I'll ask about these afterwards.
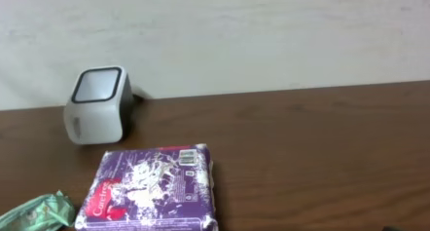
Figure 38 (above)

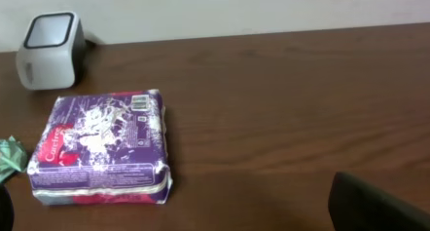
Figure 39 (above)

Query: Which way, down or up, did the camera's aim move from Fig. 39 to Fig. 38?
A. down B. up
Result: B
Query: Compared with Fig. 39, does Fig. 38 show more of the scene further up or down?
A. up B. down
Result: A
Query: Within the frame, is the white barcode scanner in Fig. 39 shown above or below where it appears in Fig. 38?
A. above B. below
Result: A
